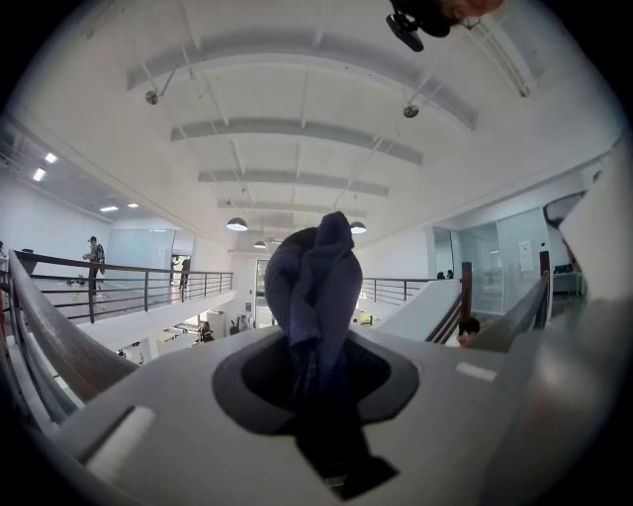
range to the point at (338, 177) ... 2.85 m
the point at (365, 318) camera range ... 5.49 m
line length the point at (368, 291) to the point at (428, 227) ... 2.54 m
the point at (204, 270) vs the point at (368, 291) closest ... The point at (204, 270)
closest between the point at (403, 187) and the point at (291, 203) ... The point at (403, 187)
